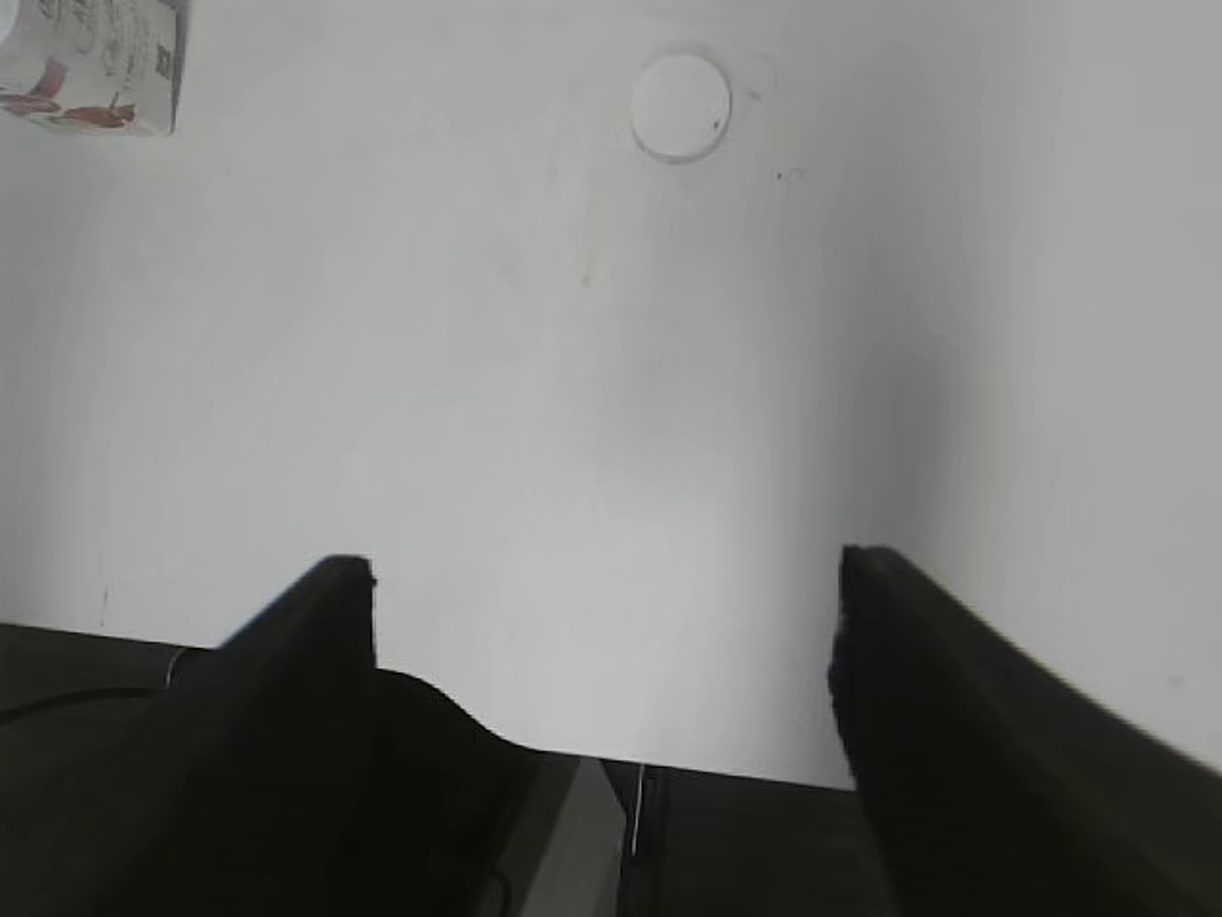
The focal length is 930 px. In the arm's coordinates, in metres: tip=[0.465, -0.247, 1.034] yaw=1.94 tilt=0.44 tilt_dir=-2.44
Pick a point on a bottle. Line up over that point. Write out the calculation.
Bottle: at (86, 65)
Going straight down, the gripper lands at: (691, 479)
Gap right in the picture ≈ -0.207 m
Gap up in the picture ≈ 0.149 m
Picture right, in the arm's axes = (cos(yaw), sin(yaw)) = (cos(1.94), sin(1.94)) = (-0.361, 0.933)
Picture up, in the arm's axes = (-sin(yaw), cos(yaw)) = (-0.933, -0.361)
Move = gap right · picture right + gap up · picture up = -0.207 · (-0.361, 0.933) + 0.149 · (-0.933, -0.361) = (-0.064, -0.247) m
New position = tip + move = (0.465, -0.247) + (-0.064, -0.247) = (0.401, -0.494) m
Distance to move = √((-0.064)² + (-0.247)²) = 0.255 m
Lined up before moving (within 0.02 m)? 0.255 ≥ 0.02, so no
